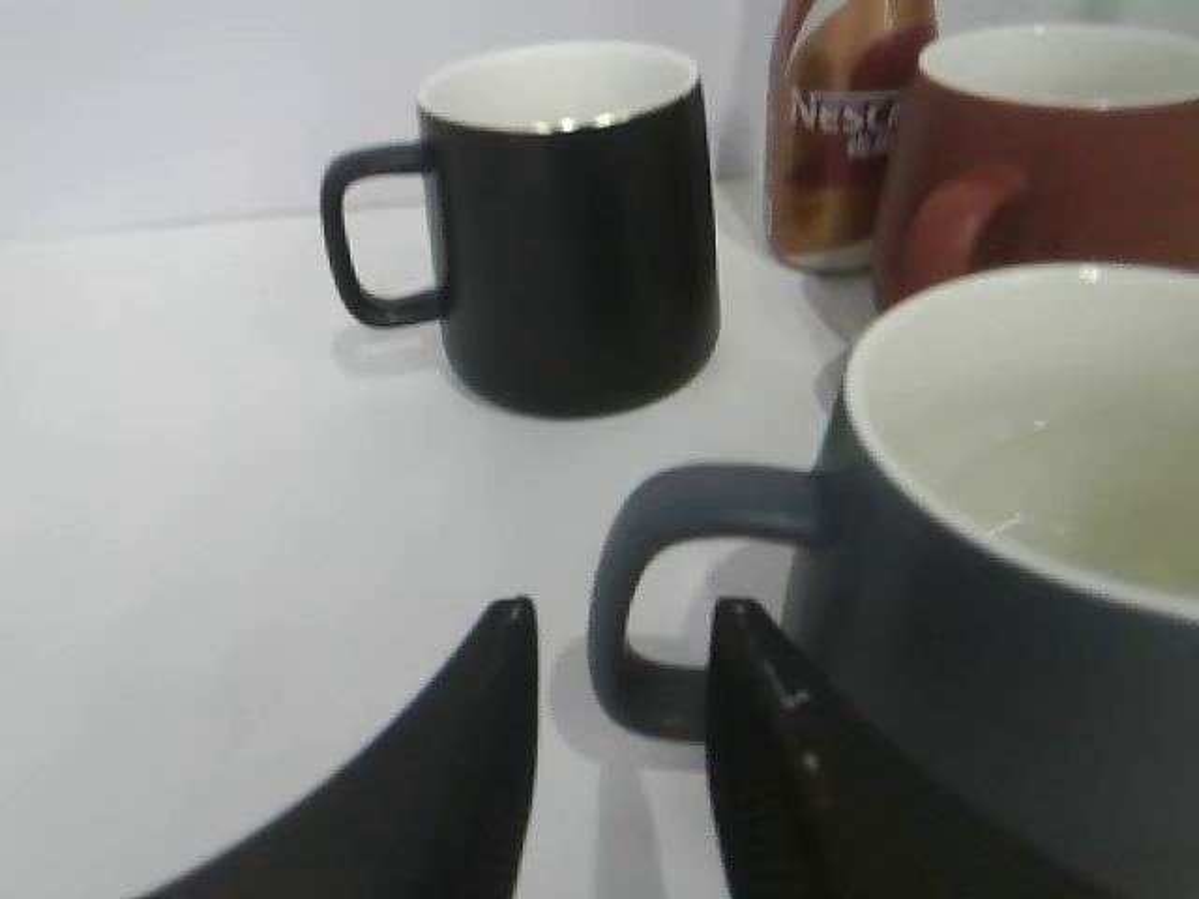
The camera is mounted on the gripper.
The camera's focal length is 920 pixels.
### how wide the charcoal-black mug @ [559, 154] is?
11.0 cm

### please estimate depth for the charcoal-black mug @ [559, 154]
23.0 cm

